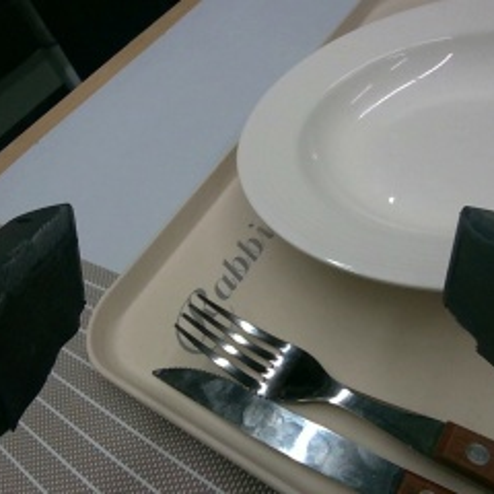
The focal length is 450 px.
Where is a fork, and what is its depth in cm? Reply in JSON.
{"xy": [272, 367], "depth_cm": 17.7}
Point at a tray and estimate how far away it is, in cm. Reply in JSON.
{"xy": [385, 336], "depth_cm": 17.2}
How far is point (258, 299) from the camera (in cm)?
20.5
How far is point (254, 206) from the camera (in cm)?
19.3
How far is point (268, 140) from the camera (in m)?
0.23
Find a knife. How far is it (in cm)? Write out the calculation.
Pixel: (283, 429)
Opposite edges: (290, 456), (308, 419)
Size in pixels = √((308 − 290)² + (456 − 419)²) = 41 px
Actual size ≈ 1.4 cm
Depth = focal length × actual size / size in pixels = 450 × 1.4 / 41 = 15.4 cm
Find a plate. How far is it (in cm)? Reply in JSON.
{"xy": [484, 103], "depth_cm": 24.3}
